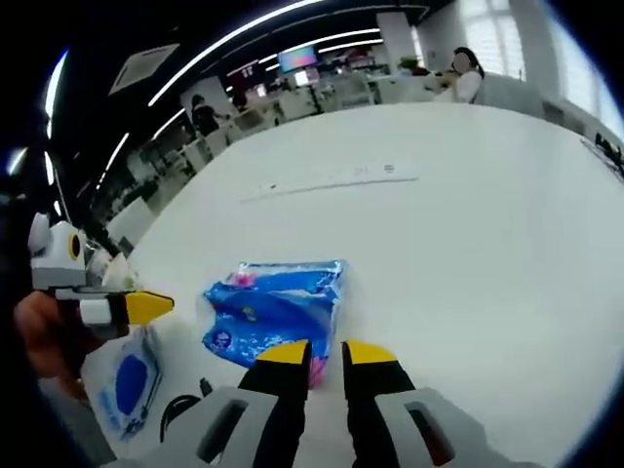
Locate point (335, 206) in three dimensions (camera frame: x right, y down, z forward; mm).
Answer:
(20, -48, 266)

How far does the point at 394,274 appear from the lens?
0.570 feet

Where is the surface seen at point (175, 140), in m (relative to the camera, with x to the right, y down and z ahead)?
(-3.288, -2.324, 3.411)

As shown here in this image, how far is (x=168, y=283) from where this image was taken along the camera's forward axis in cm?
26.7

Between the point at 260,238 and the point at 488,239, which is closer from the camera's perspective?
the point at 488,239

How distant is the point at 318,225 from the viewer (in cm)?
24.8

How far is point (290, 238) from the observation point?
0.248m

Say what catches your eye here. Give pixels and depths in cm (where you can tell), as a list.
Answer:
- blue plastic packet [273, 307]: 16.2 cm
- white table [468, 224]: 18.1 cm
- person [463, 73]
- black cable [180, 409]

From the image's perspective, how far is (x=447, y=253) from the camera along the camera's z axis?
6.67 inches

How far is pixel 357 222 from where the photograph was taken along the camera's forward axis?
0.764 ft

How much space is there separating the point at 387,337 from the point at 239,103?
2.980m

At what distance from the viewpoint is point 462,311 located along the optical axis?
0.129 metres

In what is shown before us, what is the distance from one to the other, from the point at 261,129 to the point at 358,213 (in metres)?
2.863

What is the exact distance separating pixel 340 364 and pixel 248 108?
2.937 metres

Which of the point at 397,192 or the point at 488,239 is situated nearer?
the point at 488,239

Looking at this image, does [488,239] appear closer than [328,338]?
No

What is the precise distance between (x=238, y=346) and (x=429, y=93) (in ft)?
7.236

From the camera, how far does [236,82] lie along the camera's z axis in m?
2.390
